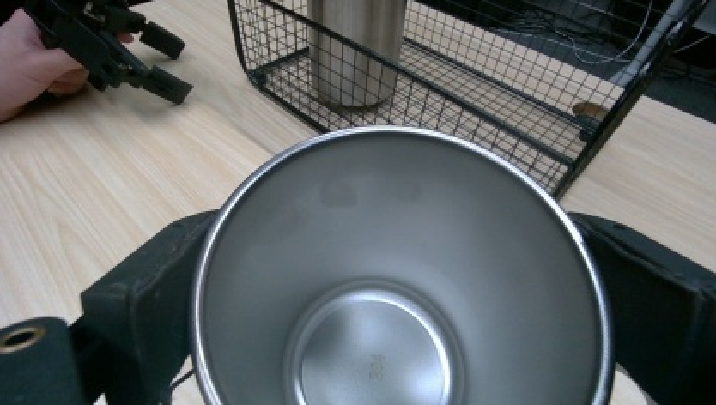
Estimate the real-world distance between pixel [416, 378] and the cup at [397, 280]. No need to be exact. 3 cm.
